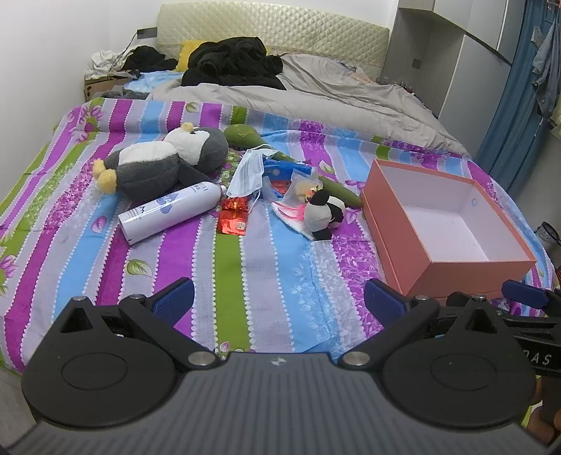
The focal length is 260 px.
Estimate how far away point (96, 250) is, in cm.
39.5
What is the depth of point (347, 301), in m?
0.40
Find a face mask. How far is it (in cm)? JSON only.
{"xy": [247, 173], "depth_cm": 58.9}
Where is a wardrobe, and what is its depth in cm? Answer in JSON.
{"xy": [455, 59], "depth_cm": 141.9}
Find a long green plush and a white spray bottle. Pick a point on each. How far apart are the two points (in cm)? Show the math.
Long green plush: pixel (244, 136), depth ≈ 71.1 cm
White spray bottle: pixel (172, 211), depth ≈ 45.7 cm
Difference in the image plane ≈ 24.1 cm
Depth difference = 71.1 − 45.7 = 25.4 cm
Total distance = √(difference in the image plane² + depth difference²) = √(24.1² + 25.4²) = 35.0 cm
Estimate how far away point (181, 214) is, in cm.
47.1
